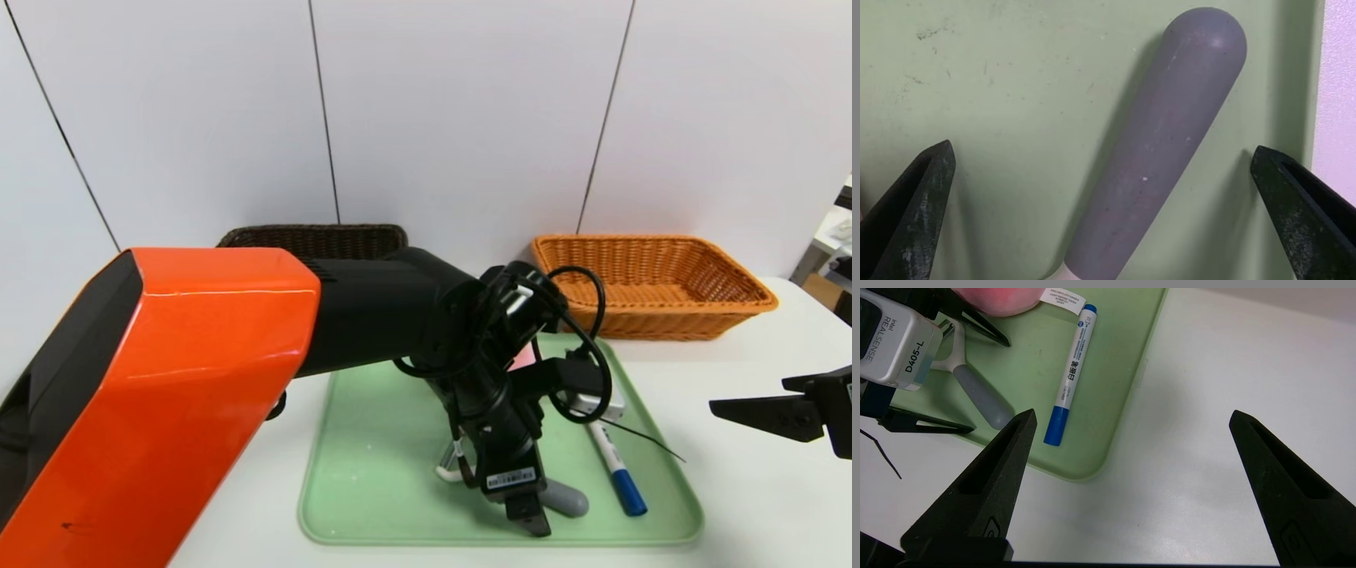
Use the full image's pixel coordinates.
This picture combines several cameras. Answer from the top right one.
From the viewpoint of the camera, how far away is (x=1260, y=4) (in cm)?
12.8

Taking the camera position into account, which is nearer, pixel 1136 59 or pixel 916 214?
pixel 916 214

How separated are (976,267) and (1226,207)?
0.285 ft

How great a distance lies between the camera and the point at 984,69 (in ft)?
0.40

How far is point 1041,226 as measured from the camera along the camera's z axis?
5.17 inches

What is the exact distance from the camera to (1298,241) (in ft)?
0.33

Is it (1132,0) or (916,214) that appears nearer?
(916,214)

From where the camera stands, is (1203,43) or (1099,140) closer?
(1203,43)

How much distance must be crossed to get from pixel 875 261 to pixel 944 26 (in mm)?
73

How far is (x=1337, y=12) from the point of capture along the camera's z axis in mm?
132

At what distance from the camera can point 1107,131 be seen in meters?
0.13

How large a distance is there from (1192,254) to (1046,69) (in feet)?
0.26

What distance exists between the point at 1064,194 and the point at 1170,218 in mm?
36

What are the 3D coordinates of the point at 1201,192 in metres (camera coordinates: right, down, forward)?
(0.031, 0.018, 0.134)

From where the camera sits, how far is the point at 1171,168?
115 mm

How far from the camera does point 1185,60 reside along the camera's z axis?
109 mm

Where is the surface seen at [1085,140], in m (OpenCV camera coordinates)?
(-0.007, 0.000, 0.129)

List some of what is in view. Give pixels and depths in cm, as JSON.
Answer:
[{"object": "white Y-peeler", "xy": [1155, 151], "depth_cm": 11.2}]
